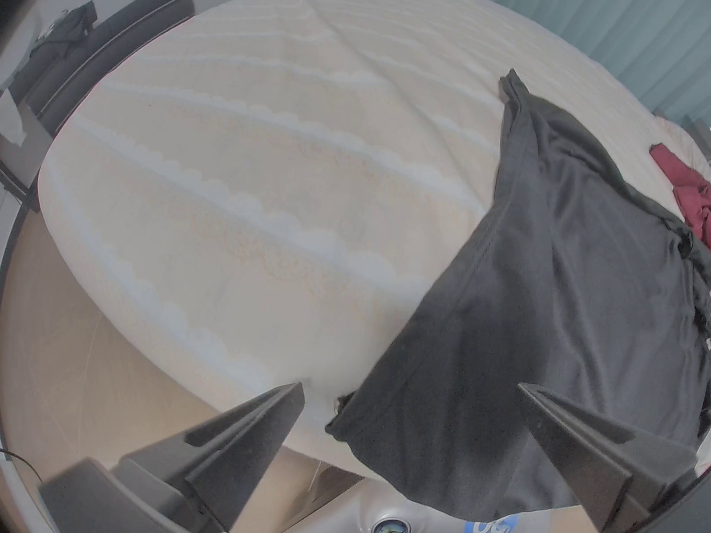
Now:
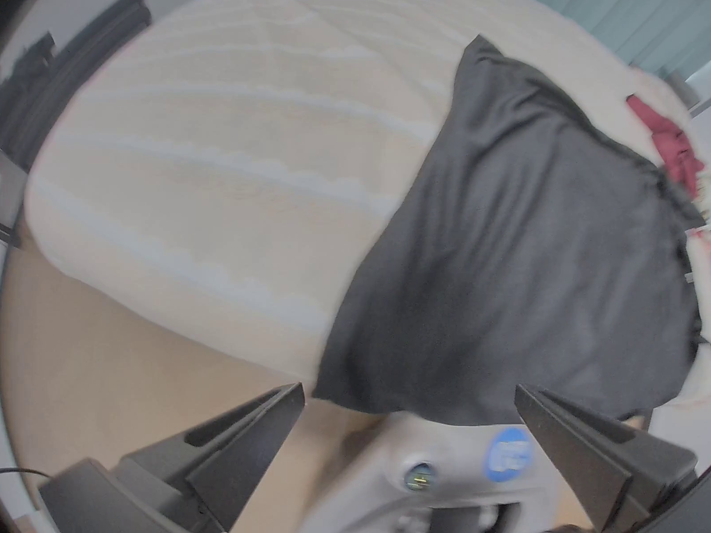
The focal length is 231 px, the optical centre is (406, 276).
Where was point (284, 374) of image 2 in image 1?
hidden
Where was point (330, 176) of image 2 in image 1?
[310, 226]
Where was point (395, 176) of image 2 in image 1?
[384, 233]
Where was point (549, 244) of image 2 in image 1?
[561, 324]
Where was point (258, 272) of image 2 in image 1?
[219, 330]
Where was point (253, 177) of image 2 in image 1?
[228, 217]
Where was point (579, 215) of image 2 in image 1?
[599, 284]
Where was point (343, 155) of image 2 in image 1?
[328, 201]
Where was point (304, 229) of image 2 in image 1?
[271, 289]
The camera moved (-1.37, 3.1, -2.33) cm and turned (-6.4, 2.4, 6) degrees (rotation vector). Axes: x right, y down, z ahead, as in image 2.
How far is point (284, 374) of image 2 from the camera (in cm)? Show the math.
Same point in image 1: hidden, so can't triangulate
Depth by eye ≈ 12.1 cm
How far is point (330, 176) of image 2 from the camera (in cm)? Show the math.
Same point in image 1: (310, 226)
Lens distortion: too large to triangulate
Depth by eye ≈ 14.3 cm
